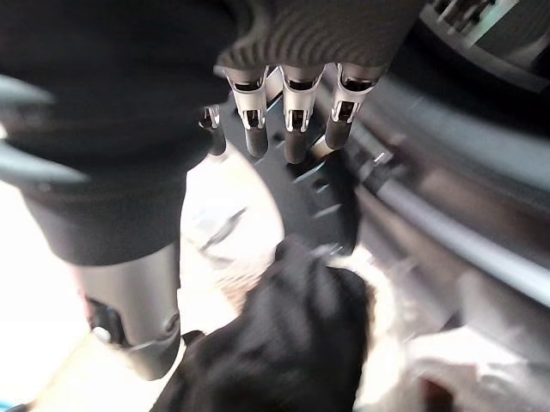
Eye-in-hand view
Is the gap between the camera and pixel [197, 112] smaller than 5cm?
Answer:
no
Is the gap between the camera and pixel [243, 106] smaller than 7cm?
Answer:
no
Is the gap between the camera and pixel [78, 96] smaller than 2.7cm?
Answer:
no
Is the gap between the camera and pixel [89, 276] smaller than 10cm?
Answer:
yes
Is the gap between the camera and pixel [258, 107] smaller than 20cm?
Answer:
yes
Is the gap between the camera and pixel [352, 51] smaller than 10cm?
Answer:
yes
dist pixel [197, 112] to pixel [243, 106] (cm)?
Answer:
8.3cm
